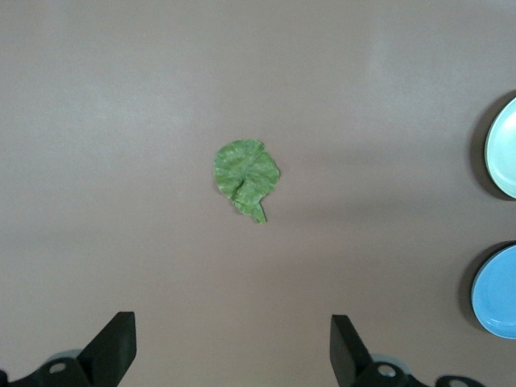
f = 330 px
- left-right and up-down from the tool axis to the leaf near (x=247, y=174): left: 0.3 centimetres, up: 8.0 centimetres
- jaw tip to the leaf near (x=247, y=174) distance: 42.2 centimetres
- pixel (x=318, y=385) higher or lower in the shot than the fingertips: lower
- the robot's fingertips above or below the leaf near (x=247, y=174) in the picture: below
